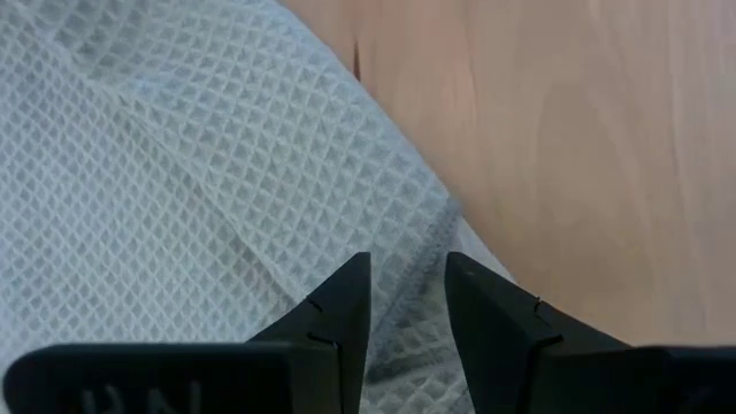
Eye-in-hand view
Q1. With depth held fixed, what translation aligns the gripper with the cloth seen at <211, 167> (cm)?
A1. 7.5 centimeters to the left; 2.1 centimeters up

Q2. Need depth of the cloth seen at <211, 167> from the camera. [cm]
A2. approx. 15.0 centimeters

